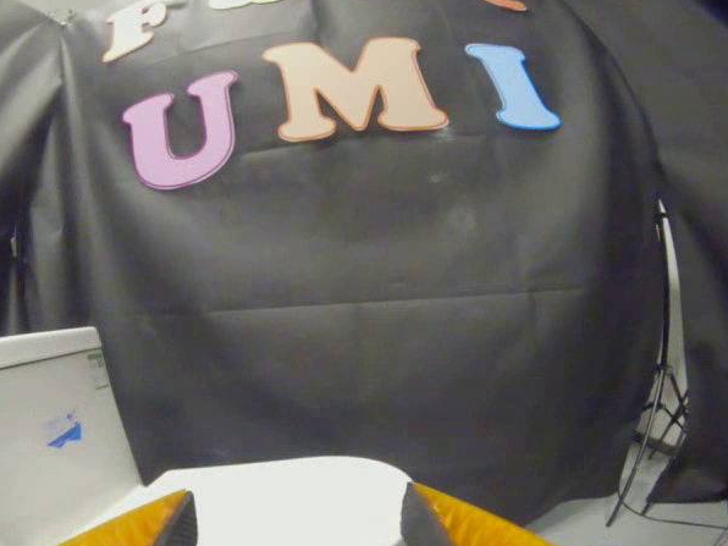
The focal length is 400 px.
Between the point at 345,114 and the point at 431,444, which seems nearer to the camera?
the point at 431,444

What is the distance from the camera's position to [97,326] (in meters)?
0.718

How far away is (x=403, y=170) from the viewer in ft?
2.430

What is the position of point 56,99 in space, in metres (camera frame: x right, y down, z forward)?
(-0.759, -0.596, 0.734)

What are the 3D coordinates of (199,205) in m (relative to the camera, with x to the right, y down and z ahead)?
(-0.318, -0.165, 0.745)

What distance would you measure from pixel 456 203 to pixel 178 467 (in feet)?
2.743

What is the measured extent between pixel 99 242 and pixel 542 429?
1.035m

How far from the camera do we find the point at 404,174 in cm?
73.9

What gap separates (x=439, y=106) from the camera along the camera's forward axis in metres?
0.754

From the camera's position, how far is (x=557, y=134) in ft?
2.450

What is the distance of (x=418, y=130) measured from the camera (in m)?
0.746

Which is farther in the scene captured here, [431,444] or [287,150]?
[287,150]

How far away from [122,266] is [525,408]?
882mm

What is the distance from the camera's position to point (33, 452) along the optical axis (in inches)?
11.94

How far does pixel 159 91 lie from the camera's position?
0.771 metres

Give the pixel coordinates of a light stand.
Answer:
(657, 428)

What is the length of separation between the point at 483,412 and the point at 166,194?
0.799 meters
